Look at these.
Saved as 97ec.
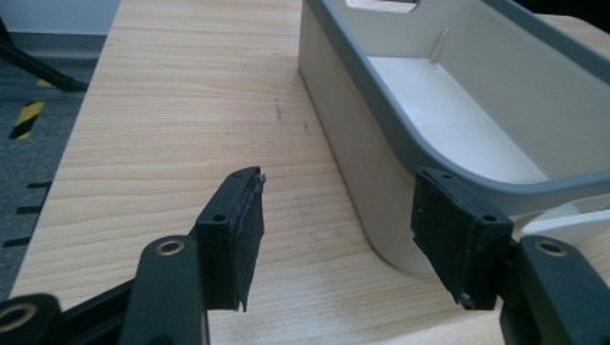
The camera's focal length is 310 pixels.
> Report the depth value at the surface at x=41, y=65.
40.5 inches.
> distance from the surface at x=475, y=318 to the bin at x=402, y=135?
4.6 inches.
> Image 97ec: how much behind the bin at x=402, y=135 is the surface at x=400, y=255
1.5 inches.
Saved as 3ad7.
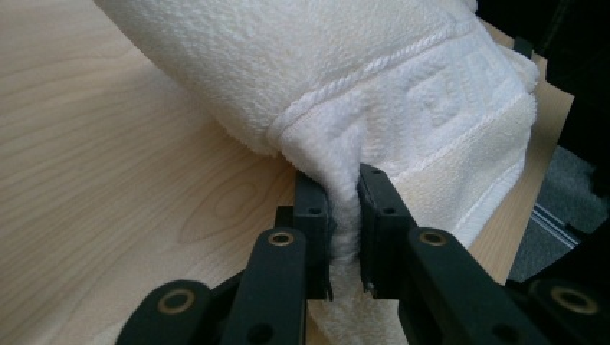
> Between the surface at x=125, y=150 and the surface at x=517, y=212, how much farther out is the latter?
1.6 inches.
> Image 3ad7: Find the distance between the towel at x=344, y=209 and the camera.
3.7 inches.
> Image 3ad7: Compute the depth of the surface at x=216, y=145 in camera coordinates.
6.7 inches.
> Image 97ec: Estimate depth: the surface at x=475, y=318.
6.7 inches.
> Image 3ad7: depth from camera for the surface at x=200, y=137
6.7 inches.
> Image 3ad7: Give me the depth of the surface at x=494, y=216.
7.5 inches.
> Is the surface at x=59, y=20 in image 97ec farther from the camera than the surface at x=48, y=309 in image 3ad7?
Yes.
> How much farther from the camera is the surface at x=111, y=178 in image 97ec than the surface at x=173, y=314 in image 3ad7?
5.7 inches.
